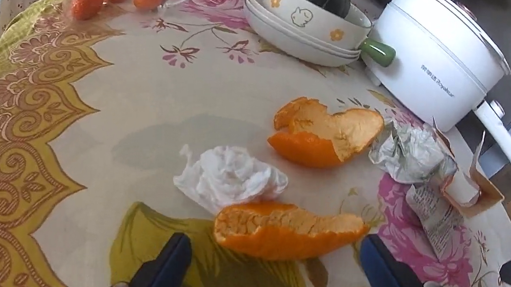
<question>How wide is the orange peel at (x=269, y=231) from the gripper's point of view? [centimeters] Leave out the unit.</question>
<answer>2.9</answer>
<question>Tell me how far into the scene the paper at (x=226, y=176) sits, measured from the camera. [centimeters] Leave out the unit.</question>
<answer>11.1</answer>
